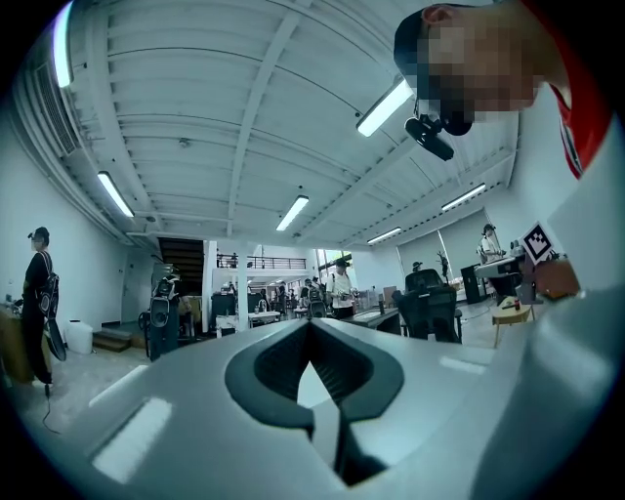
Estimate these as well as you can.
The camera's distance to the spot at (380, 187) comes out to 8.6 feet.
The spot at (198, 307) lies at roughly 9.4 feet from the camera.
The distance between the lens and the spot at (291, 214) is 8.8 feet.
For the spot at (213, 166) versus the spot at (433, 277), the deeper object is the spot at (213, 166).
The spot at (362, 237) is at a depth of 15.3 feet.
The estimated depth of the spot at (238, 209) from the camera is 9.4 feet.
